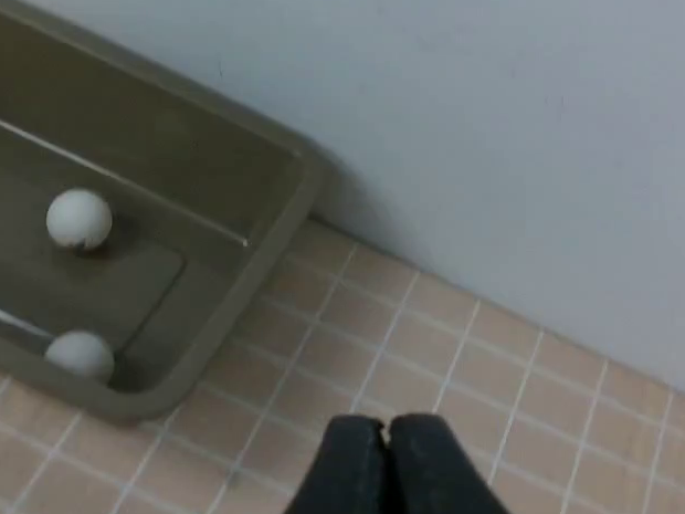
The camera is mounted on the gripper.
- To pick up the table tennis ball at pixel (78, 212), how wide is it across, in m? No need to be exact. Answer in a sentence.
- It measures about 0.04 m.
